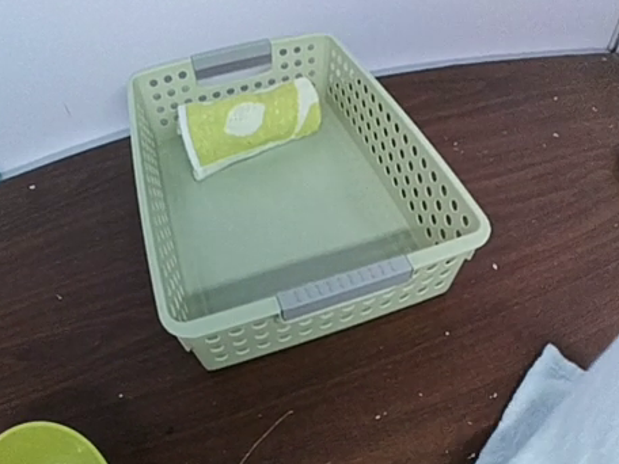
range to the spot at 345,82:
43.3cm.
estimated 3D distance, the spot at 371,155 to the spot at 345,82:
8.1cm.
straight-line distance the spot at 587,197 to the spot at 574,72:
27.9cm.
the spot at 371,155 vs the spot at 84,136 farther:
The spot at 84,136.
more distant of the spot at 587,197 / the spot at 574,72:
The spot at 574,72.
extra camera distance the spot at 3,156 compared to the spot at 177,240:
8.0cm.
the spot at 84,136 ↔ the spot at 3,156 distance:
10.6cm.
